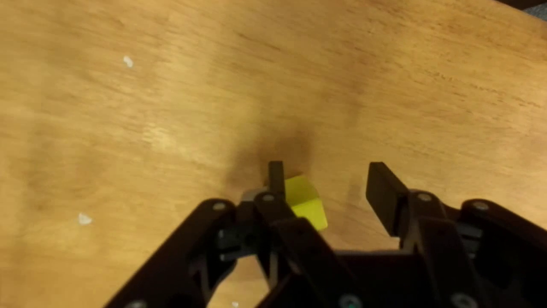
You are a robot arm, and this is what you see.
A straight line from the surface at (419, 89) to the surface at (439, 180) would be 2.4 inches long.
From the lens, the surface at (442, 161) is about 8.0 inches away.
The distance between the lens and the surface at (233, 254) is 4.6 inches.
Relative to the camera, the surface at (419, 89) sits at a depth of 7.5 inches.
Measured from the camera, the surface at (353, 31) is 7.1 inches away.
